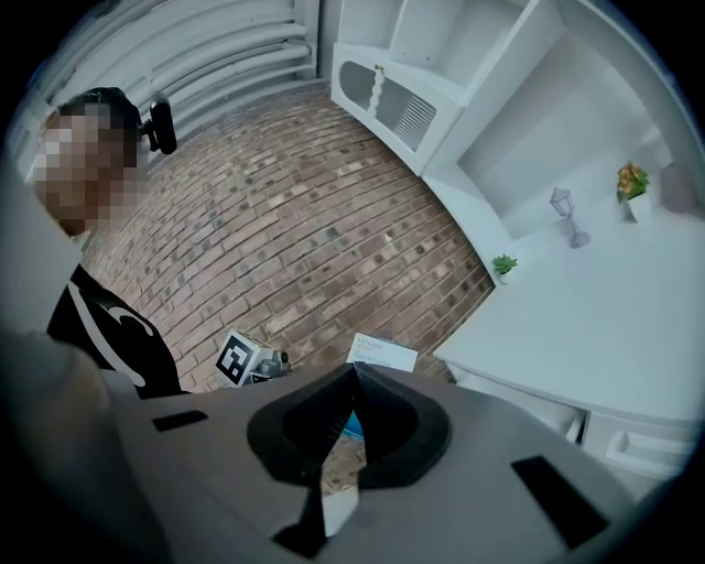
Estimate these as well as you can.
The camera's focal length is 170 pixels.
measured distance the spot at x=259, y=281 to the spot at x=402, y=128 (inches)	31
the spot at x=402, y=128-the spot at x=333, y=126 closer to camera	spot at x=402, y=128
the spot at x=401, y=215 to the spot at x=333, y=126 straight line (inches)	26
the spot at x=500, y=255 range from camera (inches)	20
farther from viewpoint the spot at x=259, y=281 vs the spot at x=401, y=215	spot at x=401, y=215
